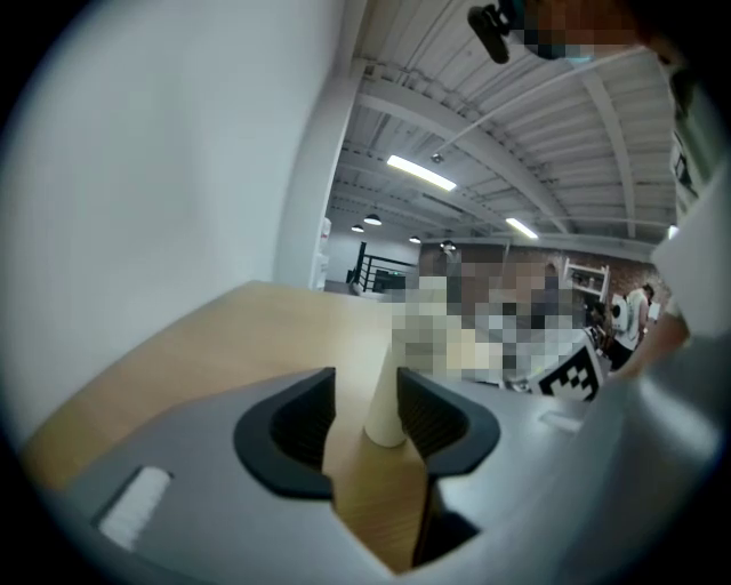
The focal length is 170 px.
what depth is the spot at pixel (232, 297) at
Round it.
19 inches

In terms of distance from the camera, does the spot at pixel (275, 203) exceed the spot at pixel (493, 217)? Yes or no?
no

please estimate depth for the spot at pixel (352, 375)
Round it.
11 inches

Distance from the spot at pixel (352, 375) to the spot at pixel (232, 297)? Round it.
19 inches

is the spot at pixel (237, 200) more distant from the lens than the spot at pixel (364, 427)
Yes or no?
yes

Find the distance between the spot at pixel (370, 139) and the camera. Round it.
91 inches

